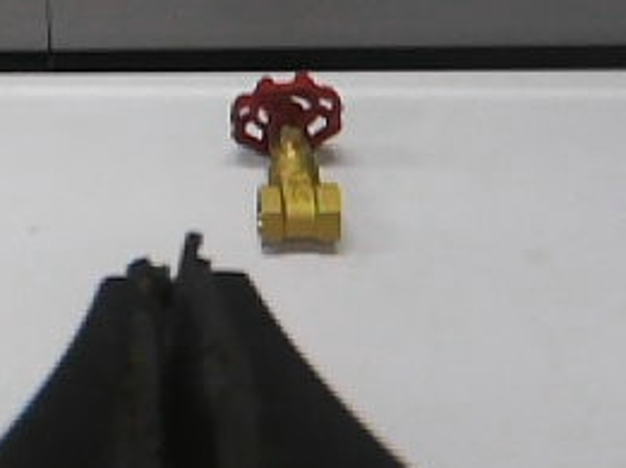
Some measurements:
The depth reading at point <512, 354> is 476 millimeters.
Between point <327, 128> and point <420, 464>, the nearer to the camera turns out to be point <420, 464>.
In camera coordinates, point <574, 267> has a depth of 514 millimeters.
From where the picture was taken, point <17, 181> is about 526 millimeters away.
